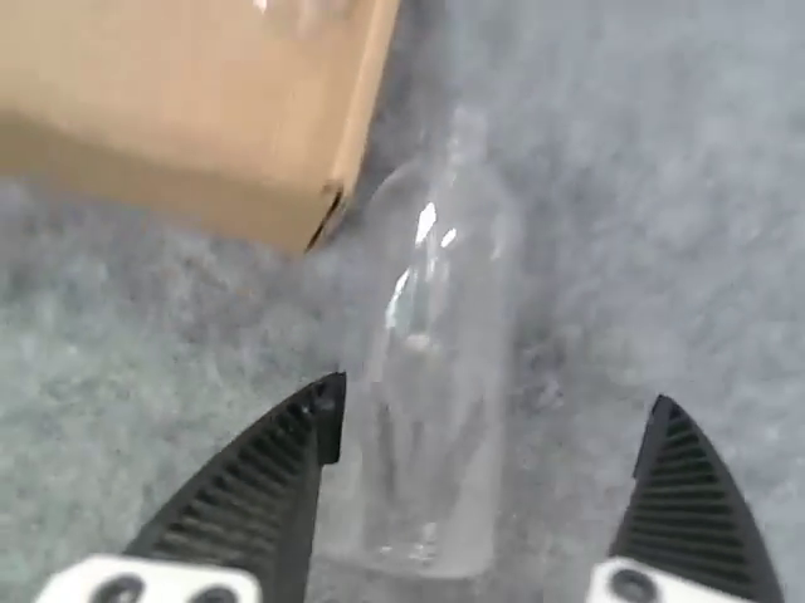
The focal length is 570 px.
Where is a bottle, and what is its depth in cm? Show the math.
Pixel: (409, 505)
Edges: (402, 574), (443, 152)
Size in the image = √((443 − 402)² + (574 − 152)²) = 424 px
Physical size ≈ 12.5 cm
Depth = focal length × physical size ÷ size in the image = 570 × 12.5 ÷ 424 = 16.8 cm
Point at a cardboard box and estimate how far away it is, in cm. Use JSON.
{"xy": [210, 118], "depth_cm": 15.8}
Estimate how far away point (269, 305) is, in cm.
15.8
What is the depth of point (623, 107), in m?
0.199
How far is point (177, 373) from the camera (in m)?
0.149
